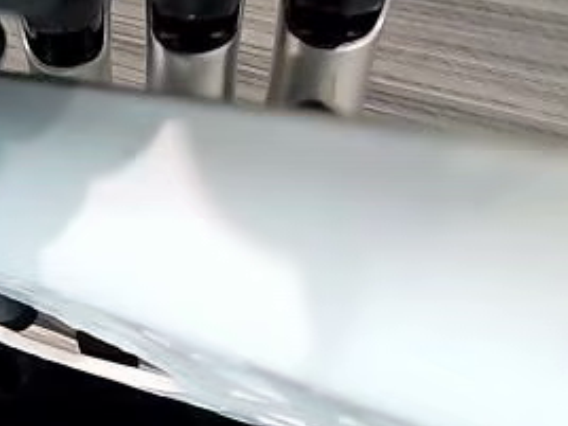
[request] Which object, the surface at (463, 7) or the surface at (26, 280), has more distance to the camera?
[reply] surface at (463, 7)
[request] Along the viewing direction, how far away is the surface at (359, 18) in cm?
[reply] 11.5
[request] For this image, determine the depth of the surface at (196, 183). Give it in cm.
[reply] 5.5
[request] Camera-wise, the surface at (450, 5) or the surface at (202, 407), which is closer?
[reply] surface at (202, 407)
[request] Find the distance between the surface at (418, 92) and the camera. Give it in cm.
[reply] 68.4
